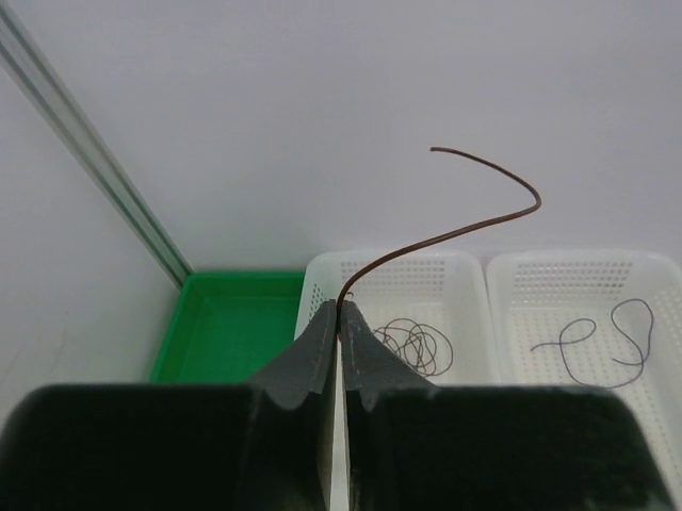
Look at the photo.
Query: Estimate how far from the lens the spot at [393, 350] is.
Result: Estimated at 65.7 centimetres.
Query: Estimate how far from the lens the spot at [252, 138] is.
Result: Estimated at 50.1 centimetres.
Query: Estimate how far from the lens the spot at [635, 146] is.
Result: Estimated at 44.5 centimetres.
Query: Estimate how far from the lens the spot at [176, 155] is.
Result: Estimated at 53.5 centimetres.
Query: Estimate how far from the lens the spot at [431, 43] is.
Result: Estimated at 38.4 centimetres.
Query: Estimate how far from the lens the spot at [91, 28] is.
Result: Estimated at 41.1 centimetres.
